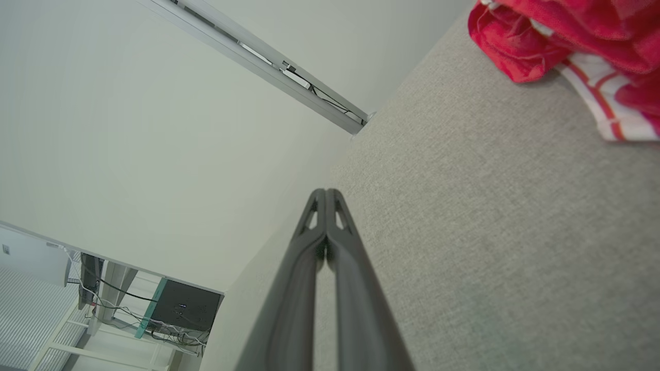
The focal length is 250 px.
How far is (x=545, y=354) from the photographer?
0.340ft

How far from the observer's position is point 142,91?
62.3 centimetres

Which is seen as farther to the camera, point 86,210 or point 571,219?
point 86,210

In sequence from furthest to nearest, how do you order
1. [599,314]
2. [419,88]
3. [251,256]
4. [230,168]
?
[251,256], [230,168], [419,88], [599,314]

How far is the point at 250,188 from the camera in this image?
0.816 meters

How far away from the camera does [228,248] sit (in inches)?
39.02

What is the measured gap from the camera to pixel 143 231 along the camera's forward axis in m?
0.913

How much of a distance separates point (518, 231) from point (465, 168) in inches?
2.28

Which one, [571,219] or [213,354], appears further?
[213,354]

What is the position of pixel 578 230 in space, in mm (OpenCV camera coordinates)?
(114, 23, 112)

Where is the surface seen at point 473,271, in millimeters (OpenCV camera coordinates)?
(82, 52, 143)

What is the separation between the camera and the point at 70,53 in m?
0.561

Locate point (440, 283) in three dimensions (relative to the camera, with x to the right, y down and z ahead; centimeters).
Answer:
(6.9, 6.4, 15.6)

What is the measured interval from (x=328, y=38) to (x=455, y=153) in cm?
49.0

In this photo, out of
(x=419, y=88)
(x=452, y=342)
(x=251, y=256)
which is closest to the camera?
(x=452, y=342)

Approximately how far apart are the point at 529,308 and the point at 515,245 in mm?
31

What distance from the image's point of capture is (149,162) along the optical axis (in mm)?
744

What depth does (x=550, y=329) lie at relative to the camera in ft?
0.347

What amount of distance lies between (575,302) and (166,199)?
0.973 m

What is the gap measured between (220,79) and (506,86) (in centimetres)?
61.0

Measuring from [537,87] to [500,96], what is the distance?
0.077 feet

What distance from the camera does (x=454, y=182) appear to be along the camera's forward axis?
18.0 centimetres

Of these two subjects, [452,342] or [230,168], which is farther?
[230,168]
